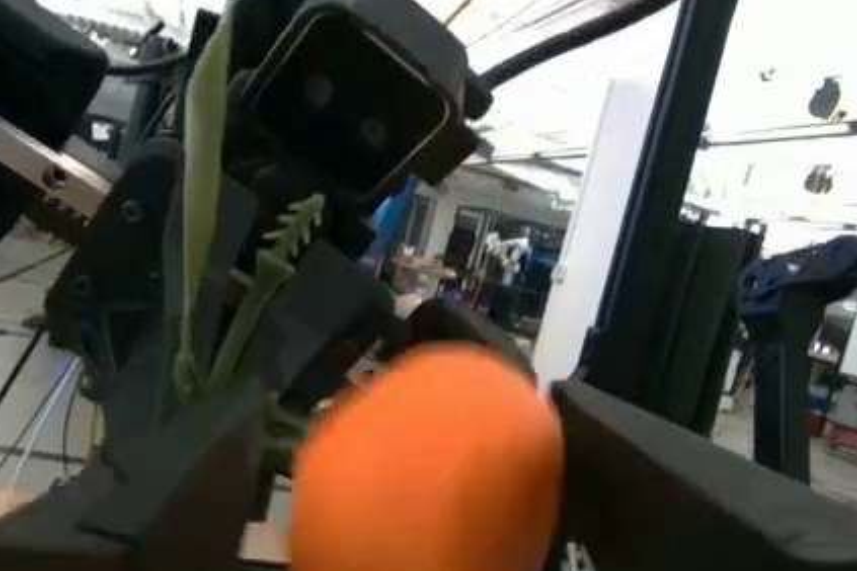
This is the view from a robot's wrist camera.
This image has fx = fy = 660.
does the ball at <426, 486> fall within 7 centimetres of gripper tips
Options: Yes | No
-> Yes
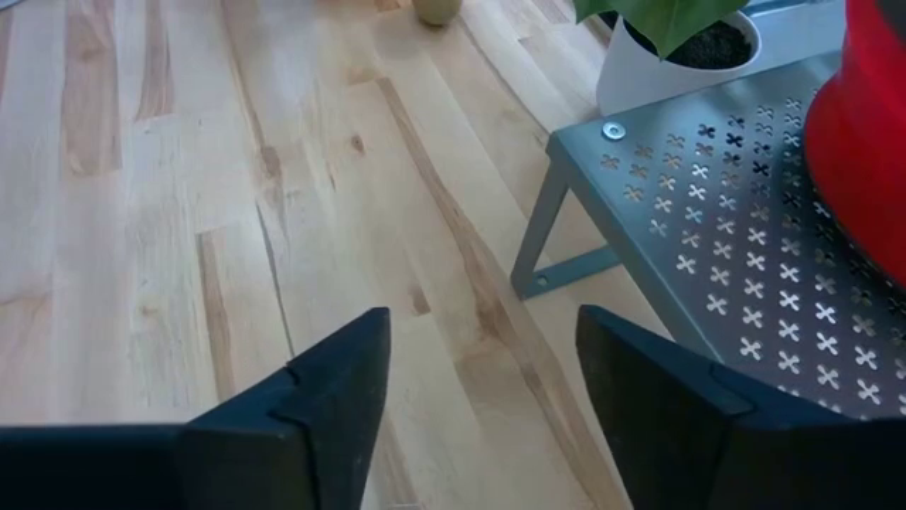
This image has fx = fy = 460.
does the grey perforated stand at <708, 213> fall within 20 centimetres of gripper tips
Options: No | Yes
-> Yes
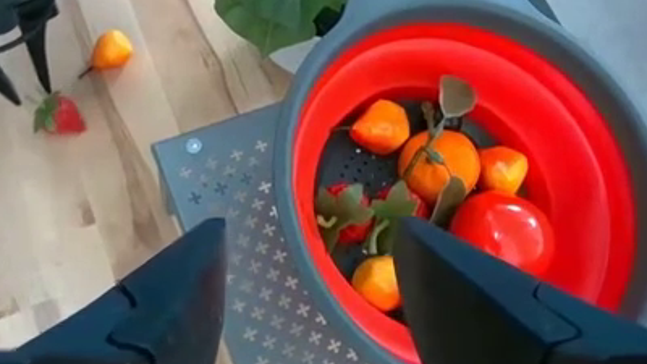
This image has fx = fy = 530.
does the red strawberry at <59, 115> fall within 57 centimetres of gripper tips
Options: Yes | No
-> Yes
